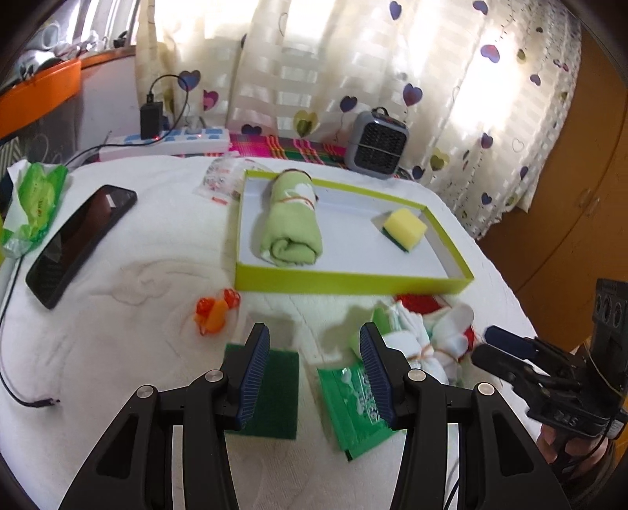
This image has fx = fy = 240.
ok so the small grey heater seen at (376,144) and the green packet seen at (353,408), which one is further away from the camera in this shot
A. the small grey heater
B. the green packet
A
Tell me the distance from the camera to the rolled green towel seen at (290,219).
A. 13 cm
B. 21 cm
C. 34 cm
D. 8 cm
B
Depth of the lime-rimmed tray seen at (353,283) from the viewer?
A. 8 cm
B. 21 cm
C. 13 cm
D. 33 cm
B
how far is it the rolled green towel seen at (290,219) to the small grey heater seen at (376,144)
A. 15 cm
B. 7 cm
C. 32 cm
C
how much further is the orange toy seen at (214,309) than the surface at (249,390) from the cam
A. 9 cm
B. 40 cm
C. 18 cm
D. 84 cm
A
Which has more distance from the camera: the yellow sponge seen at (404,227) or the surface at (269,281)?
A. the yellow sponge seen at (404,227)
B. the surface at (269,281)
A
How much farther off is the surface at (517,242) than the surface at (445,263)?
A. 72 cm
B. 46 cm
B
